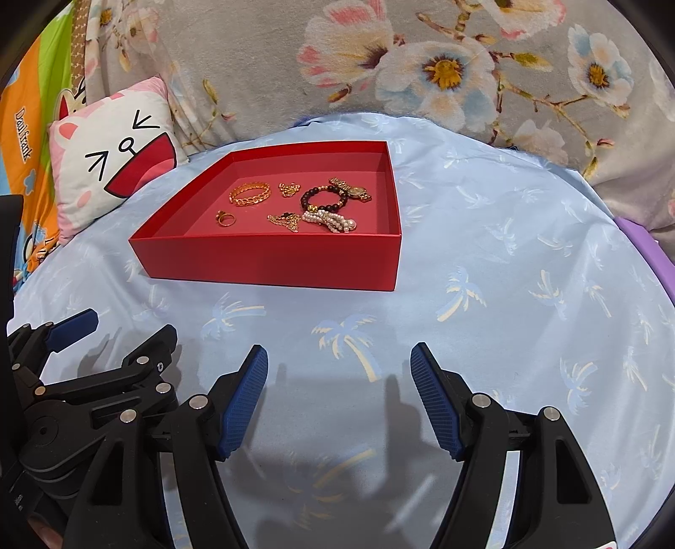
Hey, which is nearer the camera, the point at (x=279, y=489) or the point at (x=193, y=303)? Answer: point at (x=279, y=489)
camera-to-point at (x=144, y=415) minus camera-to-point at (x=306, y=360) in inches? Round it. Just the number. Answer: -3
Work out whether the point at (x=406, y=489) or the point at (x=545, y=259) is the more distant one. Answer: point at (x=545, y=259)
